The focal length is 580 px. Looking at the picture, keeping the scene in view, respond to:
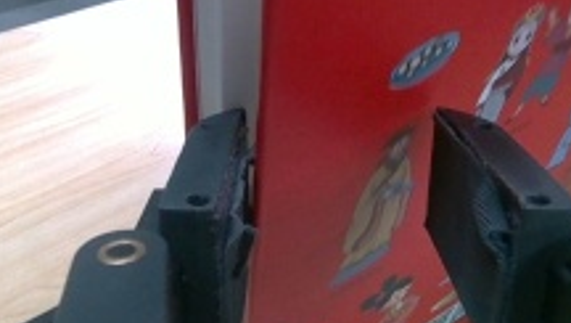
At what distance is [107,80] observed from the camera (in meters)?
0.396

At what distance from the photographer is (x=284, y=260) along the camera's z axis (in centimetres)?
10.6

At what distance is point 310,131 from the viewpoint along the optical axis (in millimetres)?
87

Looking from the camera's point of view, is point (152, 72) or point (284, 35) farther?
point (152, 72)

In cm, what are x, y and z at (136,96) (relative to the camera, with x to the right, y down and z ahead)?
(-10.1, -4.4, 38.5)

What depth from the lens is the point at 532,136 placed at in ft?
0.549

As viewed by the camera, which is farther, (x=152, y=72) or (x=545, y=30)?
(x=152, y=72)

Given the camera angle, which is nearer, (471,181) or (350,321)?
(471,181)

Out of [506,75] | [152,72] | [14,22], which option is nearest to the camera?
[506,75]

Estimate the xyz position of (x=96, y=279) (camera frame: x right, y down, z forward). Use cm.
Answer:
(-2.0, 1.2, 6.1)

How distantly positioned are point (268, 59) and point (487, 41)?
4.6cm

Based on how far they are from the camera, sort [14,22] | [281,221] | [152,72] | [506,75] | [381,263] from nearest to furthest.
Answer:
[281,221]
[506,75]
[381,263]
[152,72]
[14,22]

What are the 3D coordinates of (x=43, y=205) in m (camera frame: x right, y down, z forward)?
(-0.130, 0.023, 0.310)

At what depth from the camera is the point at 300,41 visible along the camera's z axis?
7.4 cm

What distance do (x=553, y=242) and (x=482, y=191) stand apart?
1.2 cm

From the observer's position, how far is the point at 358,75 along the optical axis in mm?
85

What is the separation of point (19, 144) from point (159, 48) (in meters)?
0.132

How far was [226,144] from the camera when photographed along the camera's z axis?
0.264 ft

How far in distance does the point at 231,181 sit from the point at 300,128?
1.4 centimetres

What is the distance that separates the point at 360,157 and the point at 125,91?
31.8cm

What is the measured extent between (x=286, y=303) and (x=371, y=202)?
0.093 feet

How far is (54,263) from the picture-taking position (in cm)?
28.3

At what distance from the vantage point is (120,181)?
32.7 cm
